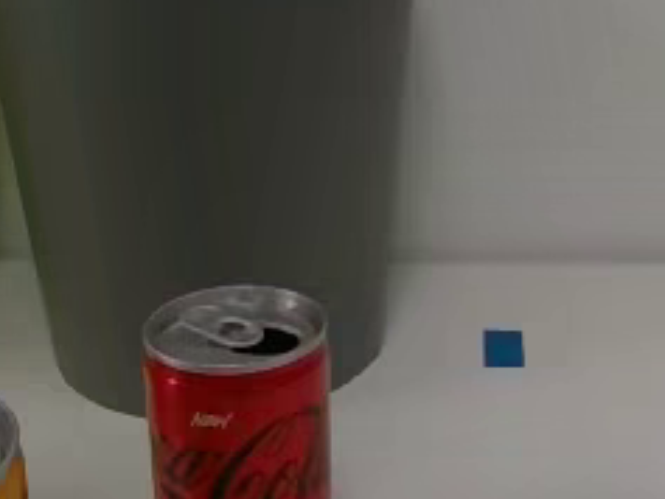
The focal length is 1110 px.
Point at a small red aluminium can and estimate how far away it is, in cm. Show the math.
Pixel: (239, 483)
Opposite edges: (154, 483), (330, 481)
Size in the image = √((330 − 154)² + (483 − 481)²) = 176 px
True size ≈ 5.1 cm
Distance = focal length × true size / size in the image = 1110 × 5.1 / 176 = 32.2 cm
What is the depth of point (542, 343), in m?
0.532
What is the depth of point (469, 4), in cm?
59.5
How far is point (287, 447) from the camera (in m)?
0.306
